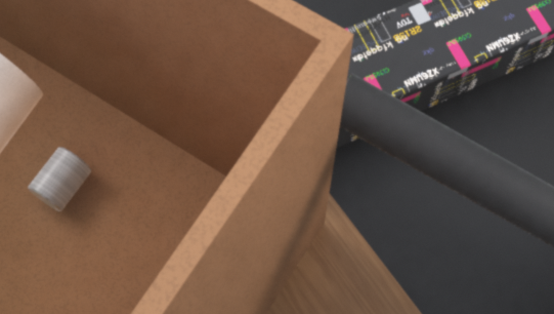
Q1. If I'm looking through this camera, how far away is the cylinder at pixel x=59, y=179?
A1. roughly 47.1cm

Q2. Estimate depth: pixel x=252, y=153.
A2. roughly 26.6cm

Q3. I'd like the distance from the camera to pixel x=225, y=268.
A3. roughly 29.9cm

